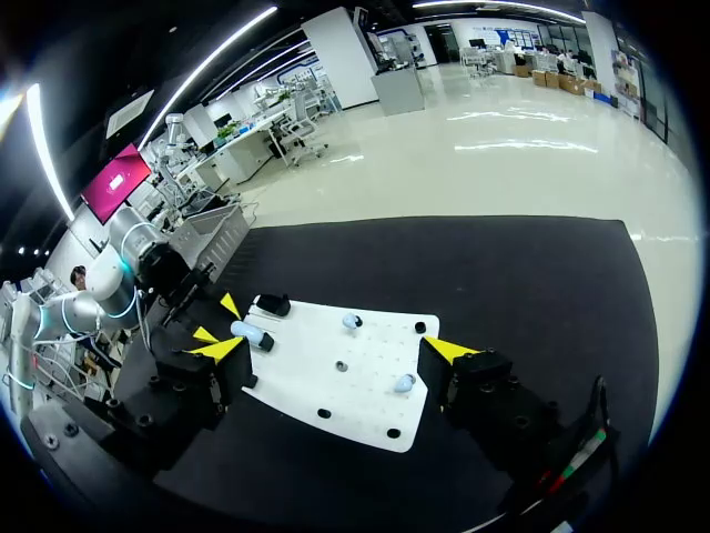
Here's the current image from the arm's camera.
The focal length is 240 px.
depth from camera for the spot at pixel <304, 418>
(1) 22 centimeters
(2) 14 centimeters
(3) 8 centimeters
(1) 22 centimeters
depth from camera for the spot at pixel <388, 162>
(1) 216 centimeters
(2) 75 centimeters
(3) 127 centimeters
(4) 367 centimeters
(1) 216 centimeters
depth from camera for the spot at pixel <283, 137>
(1) 129 centimeters
(2) 507 centimeters
(3) 322 centimeters
(4) 204 centimeters
(3) 322 centimeters
depth from camera for the spot at pixel <247, 82>
(1) 746 centimeters
(2) 442 centimeters
(2) 442 centimeters
depth from camera for the spot at pixel <318, 402>
(1) 40 centimeters
(2) 14 centimeters
(3) 23 centimeters
(3) 23 centimeters
depth from camera for the spot at pixel <249, 143>
(1) 188 centimeters
(2) 346 centimeters
(2) 346 centimeters
Distance of the spot at pixel <286, 78> from the lens?
(1) 1618 centimeters
(2) 445 centimeters
(3) 684 centimeters
(4) 1052 centimeters
(2) 445 centimeters
